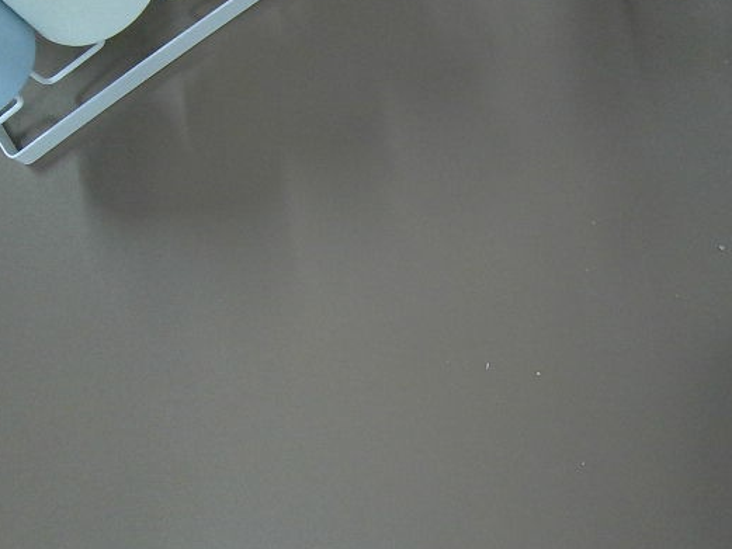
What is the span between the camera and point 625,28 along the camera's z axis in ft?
1.168

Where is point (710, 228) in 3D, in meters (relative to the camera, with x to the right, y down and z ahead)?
(0.181, -0.024, 0.337)

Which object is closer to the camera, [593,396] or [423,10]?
[593,396]

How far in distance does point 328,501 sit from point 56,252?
21.3cm

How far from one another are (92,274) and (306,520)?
0.610 feet

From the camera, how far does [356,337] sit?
0.358 meters

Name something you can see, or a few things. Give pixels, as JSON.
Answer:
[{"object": "wire cup rack", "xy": [158, 62]}]

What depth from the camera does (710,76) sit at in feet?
1.136

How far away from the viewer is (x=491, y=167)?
35.8cm

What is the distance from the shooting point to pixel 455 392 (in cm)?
34.6

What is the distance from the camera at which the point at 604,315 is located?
1.115ft

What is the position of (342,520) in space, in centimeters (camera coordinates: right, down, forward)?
(-1.3, 13.2, 34.8)

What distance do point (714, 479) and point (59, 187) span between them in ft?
1.300

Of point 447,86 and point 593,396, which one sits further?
point 447,86

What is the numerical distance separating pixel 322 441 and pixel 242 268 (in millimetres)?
106

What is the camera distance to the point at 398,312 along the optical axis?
35.6 cm

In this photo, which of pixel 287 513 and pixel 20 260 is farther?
pixel 20 260

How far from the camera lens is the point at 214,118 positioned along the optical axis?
38.5 centimetres
